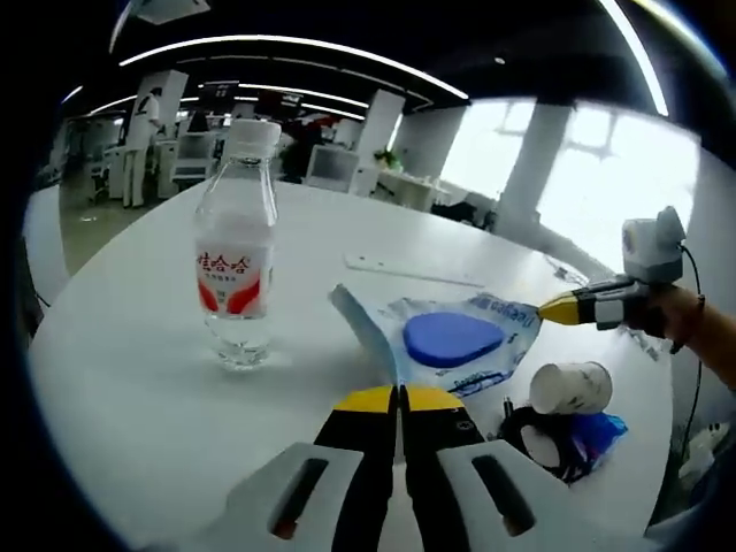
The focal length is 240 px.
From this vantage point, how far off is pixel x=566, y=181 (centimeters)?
Looks like 206.9 cm.
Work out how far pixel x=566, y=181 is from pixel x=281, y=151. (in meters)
Best guess: 3.008 m.
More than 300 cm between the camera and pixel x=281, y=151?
no
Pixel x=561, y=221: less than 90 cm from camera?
no
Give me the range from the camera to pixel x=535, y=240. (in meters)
1.489 m.
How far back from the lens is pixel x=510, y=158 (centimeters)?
It's roughly 286.6 cm from the lens.
